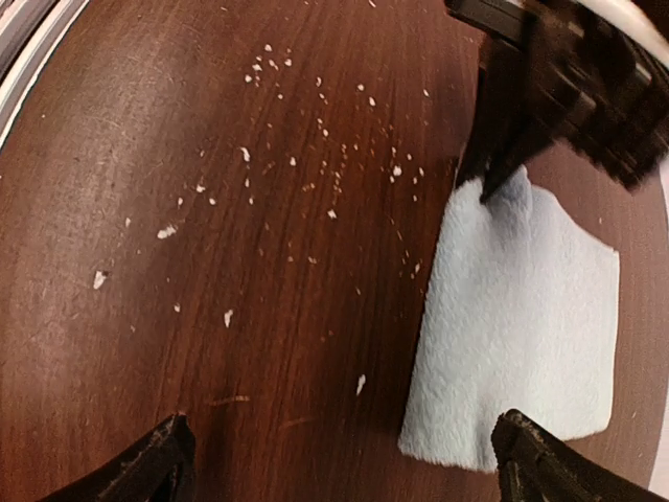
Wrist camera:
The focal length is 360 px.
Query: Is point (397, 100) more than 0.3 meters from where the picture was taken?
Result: no
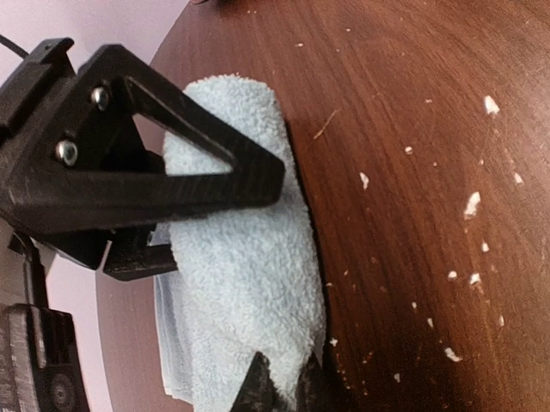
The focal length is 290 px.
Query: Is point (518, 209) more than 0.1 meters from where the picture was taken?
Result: no
